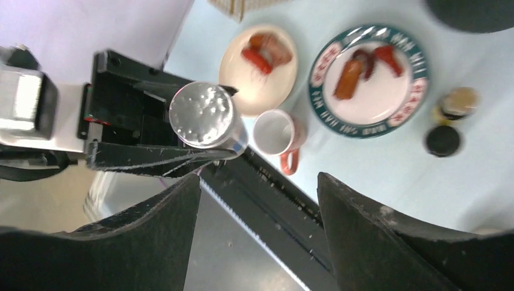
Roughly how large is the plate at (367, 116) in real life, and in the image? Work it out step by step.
True span ≈ 19.9 cm
Opposite edges: (337, 35), (398, 126)
Span in pixels = √((398 - 337)² + (126 - 35)²) = 110 px
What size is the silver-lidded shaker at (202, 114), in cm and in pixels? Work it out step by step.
True span ≈ 6.2 cm
Opposite edges: (189, 83), (218, 148)
Span in pixels = √((218 - 189)² + (148 - 83)²) = 71 px
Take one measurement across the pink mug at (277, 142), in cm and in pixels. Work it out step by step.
True span ≈ 7.9 cm
Opposite edges: (267, 154), (297, 121)
Span in pixels = √((297 - 267)² + (154 - 121)²) = 45 px
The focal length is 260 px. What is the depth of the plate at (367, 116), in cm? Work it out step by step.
Distance = focal length × true span / span in pixels = 260 × 19.9 / 110 = 47.0 cm
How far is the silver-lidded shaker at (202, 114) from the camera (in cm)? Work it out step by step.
Distance = focal length × true span / span in pixels = 260 × 6.2 / 71 = 22.7 cm
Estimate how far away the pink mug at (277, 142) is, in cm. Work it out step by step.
Distance = focal length × true span / span in pixels = 260 × 7.9 / 45 = 45.6 cm
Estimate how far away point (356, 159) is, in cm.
48.2
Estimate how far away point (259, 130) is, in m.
0.48
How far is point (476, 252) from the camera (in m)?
0.04
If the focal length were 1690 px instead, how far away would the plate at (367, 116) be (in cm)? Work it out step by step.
Distance = focal length × true span / span in pixels = 1690 × 19.9 / 110 = 305.7 cm
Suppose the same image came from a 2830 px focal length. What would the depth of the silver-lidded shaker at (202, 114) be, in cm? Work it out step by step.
Distance = focal length × true span / span in pixels = 2830 × 6.2 / 71 = 247.1 cm
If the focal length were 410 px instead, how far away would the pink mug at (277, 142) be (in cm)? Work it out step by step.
Distance = focal length × true span / span in pixels = 410 × 7.9 / 45 = 72.0 cm
